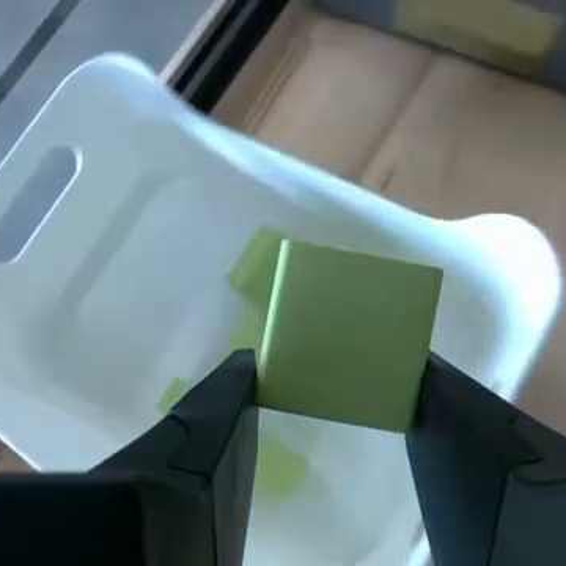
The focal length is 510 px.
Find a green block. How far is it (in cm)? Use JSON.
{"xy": [345, 351], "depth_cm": 9.1}
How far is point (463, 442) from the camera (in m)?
0.074
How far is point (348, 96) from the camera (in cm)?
26.7
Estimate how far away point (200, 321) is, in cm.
24.3
